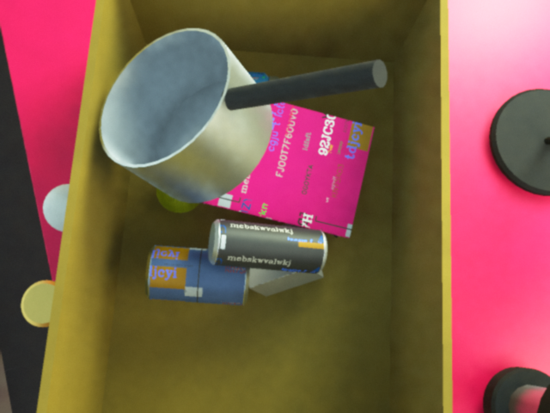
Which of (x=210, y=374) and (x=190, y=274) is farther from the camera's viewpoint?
(x=210, y=374)

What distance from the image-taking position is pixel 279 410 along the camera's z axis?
2.458 ft

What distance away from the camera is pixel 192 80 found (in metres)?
0.690

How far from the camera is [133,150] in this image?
0.657 metres

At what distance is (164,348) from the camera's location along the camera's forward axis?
2.494 feet

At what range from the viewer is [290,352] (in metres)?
0.766

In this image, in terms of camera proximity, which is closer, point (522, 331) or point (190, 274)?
point (190, 274)

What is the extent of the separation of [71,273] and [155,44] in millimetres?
269

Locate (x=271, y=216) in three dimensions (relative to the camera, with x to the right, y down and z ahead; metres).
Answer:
(-0.004, 0.012, 0.707)

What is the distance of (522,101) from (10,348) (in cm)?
126.6

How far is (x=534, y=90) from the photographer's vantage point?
85.1 centimetres

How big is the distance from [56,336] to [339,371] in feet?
1.255

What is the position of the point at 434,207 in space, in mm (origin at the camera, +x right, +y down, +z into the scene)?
(176, 1, 620)

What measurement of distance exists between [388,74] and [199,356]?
1.645 feet

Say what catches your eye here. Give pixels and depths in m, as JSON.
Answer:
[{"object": "pot", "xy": [186, 99], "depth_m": 0.709}]

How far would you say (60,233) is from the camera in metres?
0.791

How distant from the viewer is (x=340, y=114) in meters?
0.845

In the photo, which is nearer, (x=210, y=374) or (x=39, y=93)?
(x=210, y=374)
